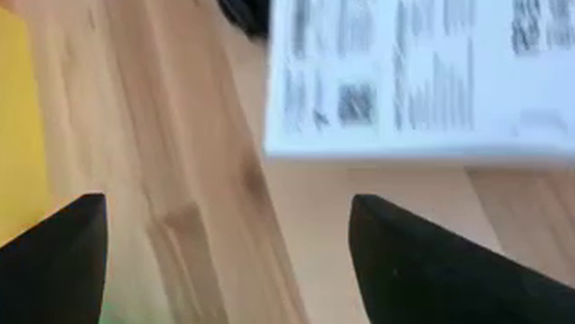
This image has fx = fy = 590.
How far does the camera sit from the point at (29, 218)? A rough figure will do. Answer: Roughly 37 centimetres
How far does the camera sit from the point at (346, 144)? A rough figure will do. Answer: Roughly 22 centimetres
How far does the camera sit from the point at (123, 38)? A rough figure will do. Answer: Roughly 37 centimetres
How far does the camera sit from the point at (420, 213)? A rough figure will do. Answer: Roughly 26 centimetres
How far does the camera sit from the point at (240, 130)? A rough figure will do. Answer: Roughly 31 centimetres
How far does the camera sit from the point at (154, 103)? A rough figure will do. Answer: Roughly 34 centimetres
